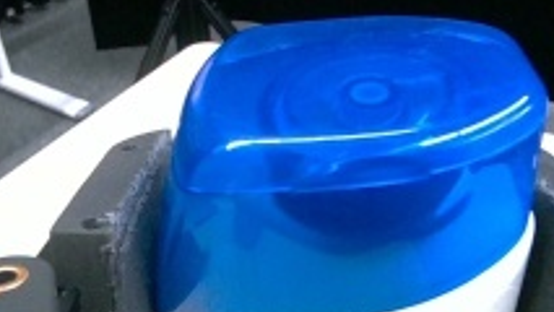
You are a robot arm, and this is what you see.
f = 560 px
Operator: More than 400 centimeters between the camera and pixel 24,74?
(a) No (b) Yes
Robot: a
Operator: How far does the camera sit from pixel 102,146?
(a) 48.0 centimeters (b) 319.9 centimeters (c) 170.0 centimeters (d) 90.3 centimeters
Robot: a
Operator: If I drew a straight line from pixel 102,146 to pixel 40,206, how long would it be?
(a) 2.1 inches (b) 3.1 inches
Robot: b
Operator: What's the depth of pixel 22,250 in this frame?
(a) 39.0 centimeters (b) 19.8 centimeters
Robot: a
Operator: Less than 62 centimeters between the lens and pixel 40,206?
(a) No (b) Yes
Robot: b
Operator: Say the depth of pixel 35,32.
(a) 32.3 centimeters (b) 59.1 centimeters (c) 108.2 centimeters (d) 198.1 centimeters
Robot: d
